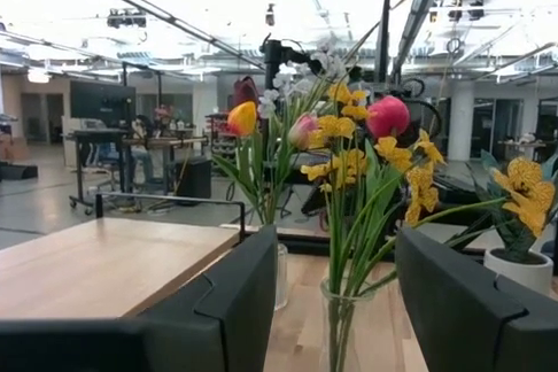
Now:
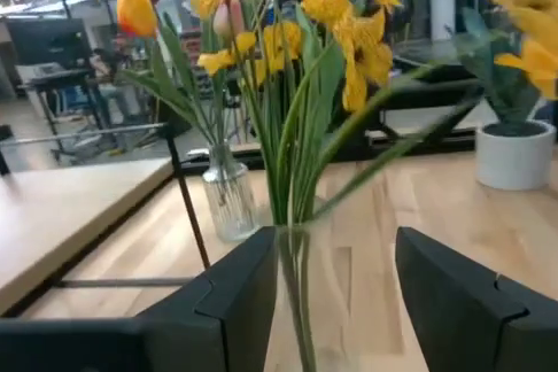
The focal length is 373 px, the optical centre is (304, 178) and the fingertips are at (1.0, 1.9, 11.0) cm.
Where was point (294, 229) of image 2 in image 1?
[344, 299]
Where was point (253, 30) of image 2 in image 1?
[339, 155]
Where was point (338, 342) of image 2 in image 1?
out of view
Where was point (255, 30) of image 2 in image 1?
[340, 155]
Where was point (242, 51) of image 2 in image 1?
[333, 167]
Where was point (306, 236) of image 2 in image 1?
[352, 307]
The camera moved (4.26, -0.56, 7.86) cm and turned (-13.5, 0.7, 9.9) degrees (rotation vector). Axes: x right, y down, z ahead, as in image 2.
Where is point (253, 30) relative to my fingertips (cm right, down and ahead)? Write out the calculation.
In image 1: (339, 155)
Lens distortion: small
With the camera's turn undone = (339, 155) rotated by (13.5, -0.7, -9.9) degrees = (323, 59)
Shift in x = 323 - 253 = 70 px
Pixels from centre = 323 - 304 = 19 px
Depth = (focal length * move right - pixels from centre * move ahead) / shift = (373 * 4.26 - 19 * 7.86) / 70 = (1588.98 - 149.34) / 70 = 1439.64 / 70 = 20.6 cm
Right of the camera = (x - centre x) * depth / focal length = (253 - 304) * 20.6 / 373 = -2.8 cm
Down from the camera = (y - centre y) * depth / focal length = (30 - 178) * 20.6 / 373 = -8.2 cm
From the fingertips = (right, down, depth) - fingertips = (-2.8, -8.2, 20.6) - (1.0, 1.9, 11.0) = (-3.8, -10.1, 9.6) cm
Between the fingers? no
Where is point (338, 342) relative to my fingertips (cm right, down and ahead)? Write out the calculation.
In image 1: out of view, so can't triangulate
Estimated depth ~ 31.9 cm
Right of the camera ~ 2.9 cm
Down from the camera ~ 14.2 cm
From the fingertips = (right, down, depth) - fingertips = (2.9, 14.2, 31.9) - (1.0, 1.9, 11.0) = (1.9, 12.3, 20.9) cm
Between the fingers? no
